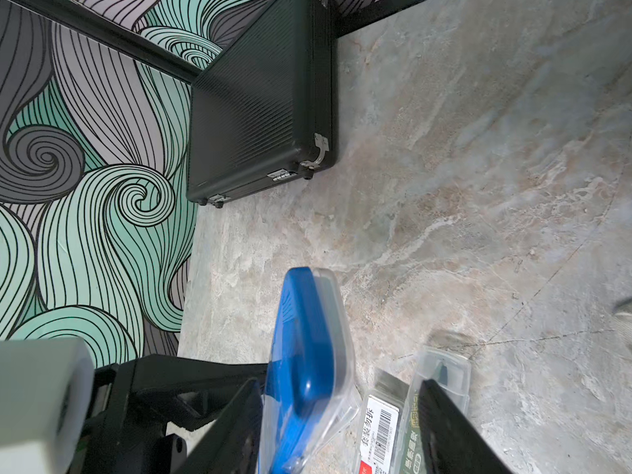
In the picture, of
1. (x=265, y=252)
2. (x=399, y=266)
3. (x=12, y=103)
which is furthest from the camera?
(x=12, y=103)

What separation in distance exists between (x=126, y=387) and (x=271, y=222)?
0.285 metres

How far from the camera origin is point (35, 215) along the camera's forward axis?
0.496 metres

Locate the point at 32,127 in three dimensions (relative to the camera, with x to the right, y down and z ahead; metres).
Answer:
(-0.456, -0.165, 0.479)

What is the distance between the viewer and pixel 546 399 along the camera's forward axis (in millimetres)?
179

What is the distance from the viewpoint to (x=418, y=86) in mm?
267

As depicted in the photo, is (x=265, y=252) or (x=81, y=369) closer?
(x=81, y=369)

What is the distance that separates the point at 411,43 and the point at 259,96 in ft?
0.600

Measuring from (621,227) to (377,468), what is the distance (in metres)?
0.250

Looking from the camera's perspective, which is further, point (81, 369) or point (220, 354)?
point (220, 354)

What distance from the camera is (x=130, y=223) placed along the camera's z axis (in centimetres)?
58.3

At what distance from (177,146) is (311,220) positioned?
43.0 cm

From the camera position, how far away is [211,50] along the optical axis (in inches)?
20.45

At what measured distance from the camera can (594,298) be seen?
16.6 centimetres

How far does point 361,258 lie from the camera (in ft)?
0.970

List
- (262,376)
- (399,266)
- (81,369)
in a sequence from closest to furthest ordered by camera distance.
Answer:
(81,369), (262,376), (399,266)

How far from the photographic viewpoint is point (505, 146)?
21.0 cm

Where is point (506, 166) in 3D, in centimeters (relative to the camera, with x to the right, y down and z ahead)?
(15.0, -5.1, 20.8)

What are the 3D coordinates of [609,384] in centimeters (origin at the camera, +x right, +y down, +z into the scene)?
(18.0, 8.5, 15.8)

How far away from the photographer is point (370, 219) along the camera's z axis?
0.292 m

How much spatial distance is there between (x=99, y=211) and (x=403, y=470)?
2.036ft

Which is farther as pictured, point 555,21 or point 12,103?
point 12,103

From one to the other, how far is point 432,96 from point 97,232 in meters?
0.611
